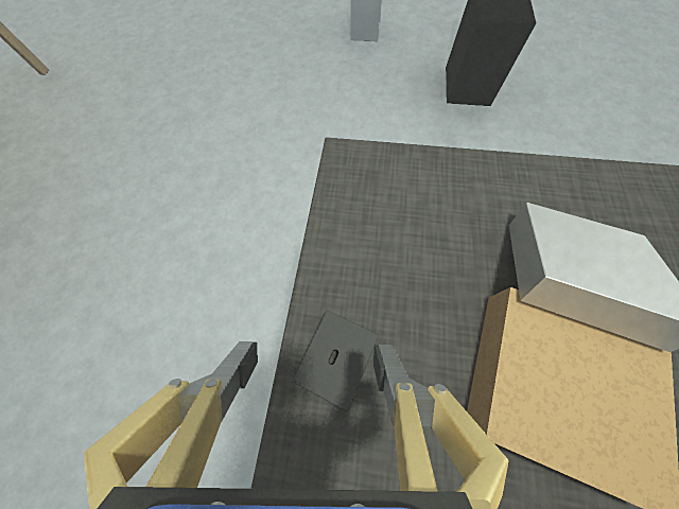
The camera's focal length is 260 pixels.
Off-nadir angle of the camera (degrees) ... 23°
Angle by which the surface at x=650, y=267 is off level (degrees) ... 23°
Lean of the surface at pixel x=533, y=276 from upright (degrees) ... 0°
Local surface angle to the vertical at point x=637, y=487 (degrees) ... 90°
